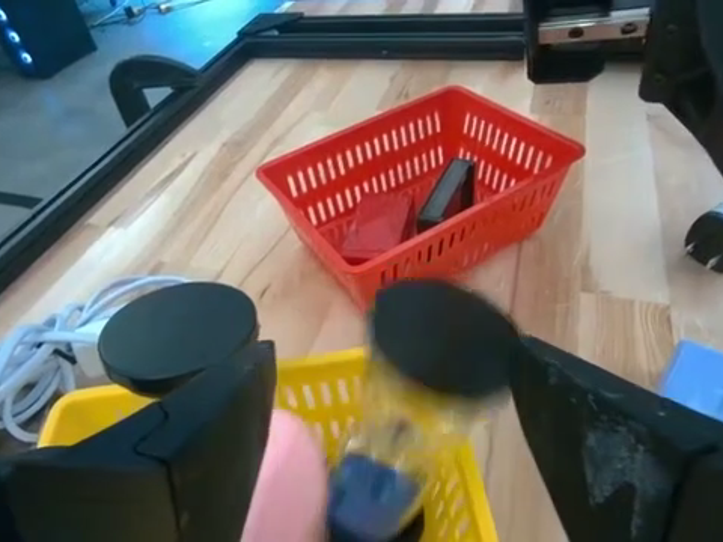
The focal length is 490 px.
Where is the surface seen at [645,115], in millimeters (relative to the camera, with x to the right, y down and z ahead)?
(221, -121, 381)

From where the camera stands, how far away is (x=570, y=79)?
0.236 m

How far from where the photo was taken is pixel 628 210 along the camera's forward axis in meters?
0.307

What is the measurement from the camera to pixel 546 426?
0.295ft

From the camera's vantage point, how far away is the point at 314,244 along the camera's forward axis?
9.92 inches

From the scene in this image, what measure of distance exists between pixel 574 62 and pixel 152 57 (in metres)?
0.403

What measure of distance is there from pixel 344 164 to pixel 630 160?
203 mm

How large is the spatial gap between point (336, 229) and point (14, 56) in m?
3.571

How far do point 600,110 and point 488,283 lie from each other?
215 mm

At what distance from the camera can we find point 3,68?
3.192 m

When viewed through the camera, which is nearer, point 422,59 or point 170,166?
point 170,166

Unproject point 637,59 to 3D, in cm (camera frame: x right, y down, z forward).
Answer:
(25.1, -19.2, 44.4)

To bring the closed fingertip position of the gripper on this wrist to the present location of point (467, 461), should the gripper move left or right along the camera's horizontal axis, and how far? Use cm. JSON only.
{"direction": "right", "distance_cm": 2.4}

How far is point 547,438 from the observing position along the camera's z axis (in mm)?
90

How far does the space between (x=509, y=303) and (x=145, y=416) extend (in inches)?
8.96

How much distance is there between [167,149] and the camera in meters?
0.436

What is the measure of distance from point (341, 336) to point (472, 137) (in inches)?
6.45

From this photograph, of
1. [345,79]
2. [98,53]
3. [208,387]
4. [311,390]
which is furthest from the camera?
[98,53]

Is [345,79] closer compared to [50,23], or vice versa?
[345,79]

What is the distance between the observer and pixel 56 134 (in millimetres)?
2436

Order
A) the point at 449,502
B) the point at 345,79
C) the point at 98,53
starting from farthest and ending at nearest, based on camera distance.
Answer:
1. the point at 98,53
2. the point at 345,79
3. the point at 449,502

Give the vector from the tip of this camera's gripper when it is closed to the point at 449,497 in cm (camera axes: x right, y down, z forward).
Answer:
(2.0, 5.4, 4.9)

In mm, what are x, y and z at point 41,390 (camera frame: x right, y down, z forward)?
(-152, 57, 227)

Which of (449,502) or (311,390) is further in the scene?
(311,390)

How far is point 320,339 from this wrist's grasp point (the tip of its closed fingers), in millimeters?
158

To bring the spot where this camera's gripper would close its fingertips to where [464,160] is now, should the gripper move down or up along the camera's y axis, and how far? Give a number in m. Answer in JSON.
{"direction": "up", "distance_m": 0.088}

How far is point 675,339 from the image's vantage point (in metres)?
0.239
